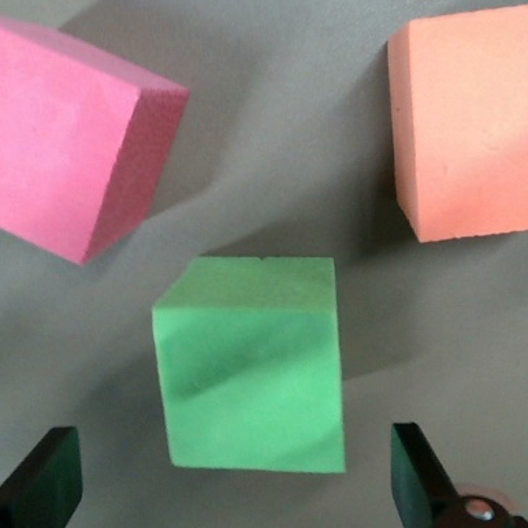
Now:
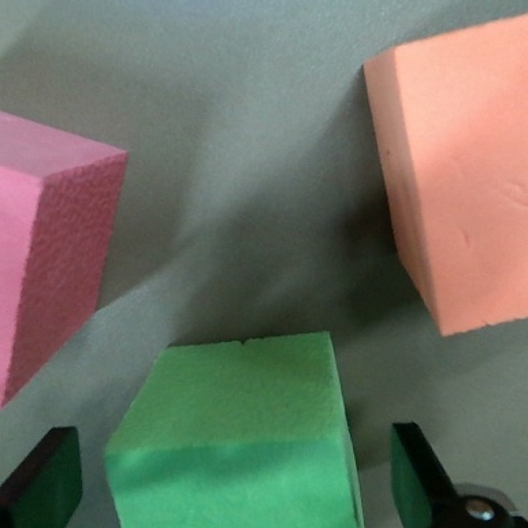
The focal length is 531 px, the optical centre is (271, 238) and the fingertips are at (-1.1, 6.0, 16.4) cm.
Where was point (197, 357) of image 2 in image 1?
[224, 264]
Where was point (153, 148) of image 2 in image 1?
[210, 89]
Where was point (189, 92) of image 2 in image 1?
[245, 47]
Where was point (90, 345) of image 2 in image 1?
[138, 246]
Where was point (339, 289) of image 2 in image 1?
[345, 224]
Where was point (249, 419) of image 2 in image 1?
[266, 298]
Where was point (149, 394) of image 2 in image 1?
[187, 281]
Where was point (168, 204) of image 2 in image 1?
[216, 137]
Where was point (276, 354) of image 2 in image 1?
[289, 267]
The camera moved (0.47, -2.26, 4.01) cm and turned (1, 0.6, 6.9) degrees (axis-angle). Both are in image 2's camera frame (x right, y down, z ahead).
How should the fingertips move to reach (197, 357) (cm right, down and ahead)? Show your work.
Match in image 1: (224, 264)
Lens distortion: small
Corrected for the turn = (224, 264) rotated by (-1, -0.6, -6.9) degrees = (222, 279)
Disparity in y = 279 - 357 = -78 px
Pixels from centre = 279 - 238 = 41 px
Depth = (focal length · move down - pixels from centre · move ahead) / disparity = (531 · (-2.26) - 41 · 4.01) / (-78) = (-1200.06 - 164.41) / (-78) = -1364.47 / (-78) = 17.5 cm
Right of the camera = (x - centre x) · depth / focal length = (197 - 271) · 17.5 / 531 = -2.4 cm
Down from the camera = (y - centre y) · depth / focal length = (357 - 238) · 17.5 / 531 = 3.9 cm
From the fingertips = (right, down, depth) - fingertips = (-2.4, 3.9, 17.5) - (-1.1, 6.0, 16.4) = (-1.3, -2.1, 1.1) cm
If I closed now, would that point be between the fingertips? no
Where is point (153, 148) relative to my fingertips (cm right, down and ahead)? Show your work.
Match in image 1: (210, 89)
Lens distortion: small
Corrected for the turn = (210, 89) rotated by (-1, -0.6, -6.9) degrees = (188, 107)
Disparity in y = 107 - 148 = -41 px
Pixels from centre = 107 - 238 = -131 px
Depth = (focal length · move down - pixels from centre · move ahead) / disparity = (531 · (-2.26) - (-131) · 4.01) / (-41) = (-1200.06 - (-525.31)) / (-41) = -674.75 / (-41) = 16.5 cm
Right of the camera = (x - centre x) · depth / focal length = (153 - 271) · 16.5 / 531 = -3.7 cm
Down from the camera = (y - centre y) · depth / focal length = (148 - 238) · 16.5 / 531 = -2.8 cm
From the fingertips = (right, down, depth) - fingertips = (-3.7, -2.8, 16.5) - (-1.1, 6.0, 16.4) = (-2.6, -8.8, 0.1) cm
If I closed now, would that point be between the fingertips? no
